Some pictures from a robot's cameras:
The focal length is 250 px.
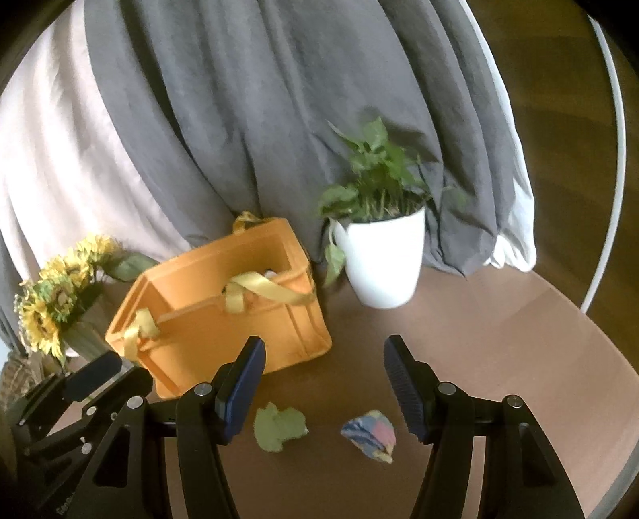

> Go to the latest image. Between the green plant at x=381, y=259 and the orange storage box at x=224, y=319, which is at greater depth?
the green plant
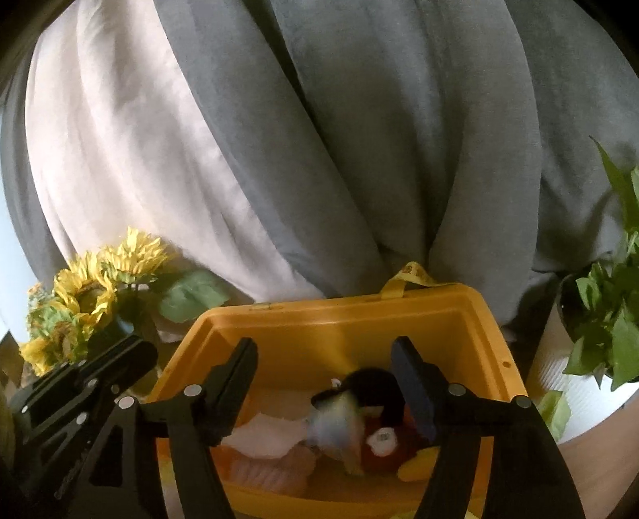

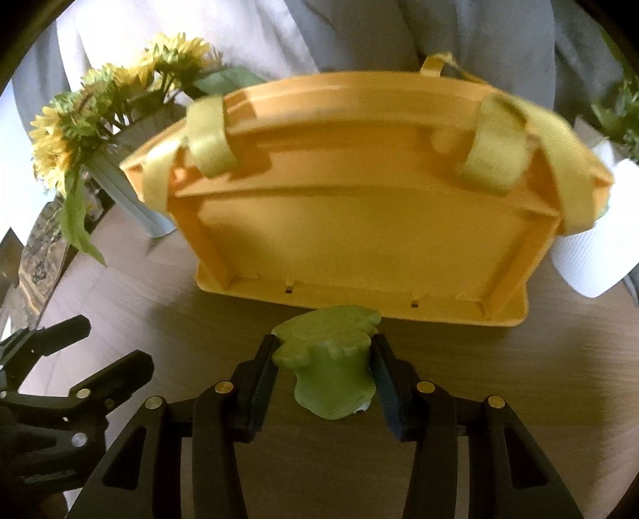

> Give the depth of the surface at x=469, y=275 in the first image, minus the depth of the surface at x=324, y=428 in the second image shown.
0.208 metres
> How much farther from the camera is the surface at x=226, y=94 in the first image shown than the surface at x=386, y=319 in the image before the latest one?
0.119 metres
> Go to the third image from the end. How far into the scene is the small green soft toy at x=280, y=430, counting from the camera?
0.209 metres
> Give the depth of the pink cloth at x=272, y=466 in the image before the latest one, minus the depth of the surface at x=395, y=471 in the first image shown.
-0.022 metres
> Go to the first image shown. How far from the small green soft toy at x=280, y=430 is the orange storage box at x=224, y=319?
0.135 metres
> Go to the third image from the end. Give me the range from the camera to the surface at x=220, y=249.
0.392 metres
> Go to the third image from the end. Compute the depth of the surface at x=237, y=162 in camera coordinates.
0.385 metres
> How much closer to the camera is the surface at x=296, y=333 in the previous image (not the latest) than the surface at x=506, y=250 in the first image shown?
0.135 metres
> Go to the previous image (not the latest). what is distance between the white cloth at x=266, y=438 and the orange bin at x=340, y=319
0.130 metres
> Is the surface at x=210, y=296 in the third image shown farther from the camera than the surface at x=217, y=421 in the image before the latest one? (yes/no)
yes
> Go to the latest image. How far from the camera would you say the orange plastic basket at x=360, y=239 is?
0.136 metres
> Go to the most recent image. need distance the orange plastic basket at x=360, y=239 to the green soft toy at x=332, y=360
0.068 metres
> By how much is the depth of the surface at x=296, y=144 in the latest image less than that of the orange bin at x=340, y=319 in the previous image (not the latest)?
0.130 metres
